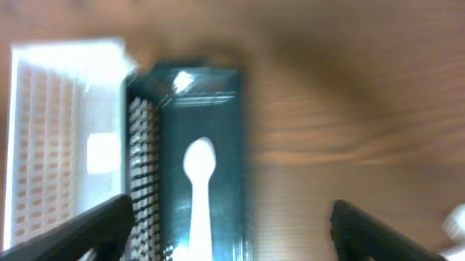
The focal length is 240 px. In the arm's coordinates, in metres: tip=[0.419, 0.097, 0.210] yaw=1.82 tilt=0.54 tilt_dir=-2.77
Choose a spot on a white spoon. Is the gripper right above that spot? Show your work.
White spoon: pixel (199, 156)
Spot straight below the gripper: (243, 173)
Offset right in the image ≈ -0.058 m
Offset up in the image ≈ 0.022 m
Image right, in the arm's axes = (cos(yaw), sin(yaw)) = (cos(1.82), sin(1.82)) = (-0.247, 0.969)
Image up, in the arm's axes = (-sin(yaw), cos(yaw)) = (-0.969, -0.247)
Move = offset right × image right + offset up × image up = -0.058 × (-0.247, 0.969) + 0.022 × (-0.969, -0.247) = (-0.007, -0.062) m
Target = tip + move = (0.419, 0.097) + (-0.007, -0.062) = (0.412, 0.035) m
Length of the move = √((-0.007)² + (-0.062)²) = 0.062 m
Lined up (within 0.02 m)? 0.062 ≥ 0.02, so no
